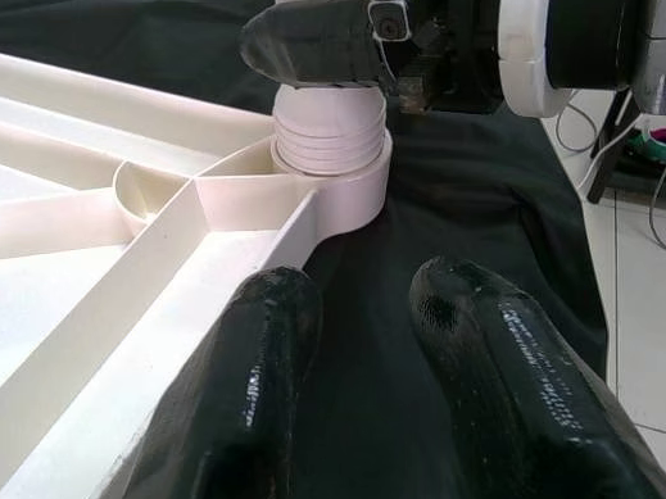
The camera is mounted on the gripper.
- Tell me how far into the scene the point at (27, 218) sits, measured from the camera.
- 20.5 centimeters, roughly.
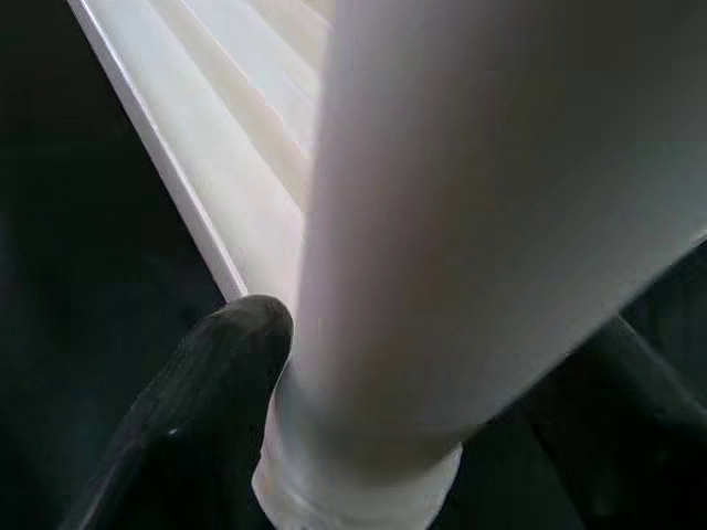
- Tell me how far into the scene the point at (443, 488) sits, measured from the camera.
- 8.9 centimeters, roughly.
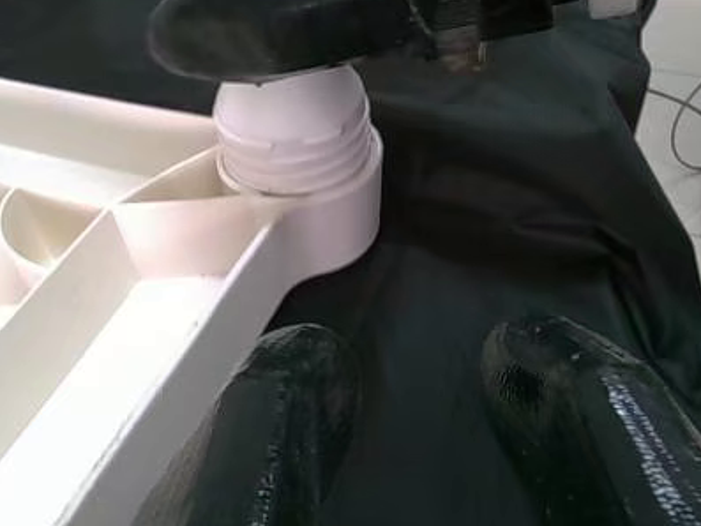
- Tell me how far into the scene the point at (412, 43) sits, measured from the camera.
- 15.7 centimeters, roughly.
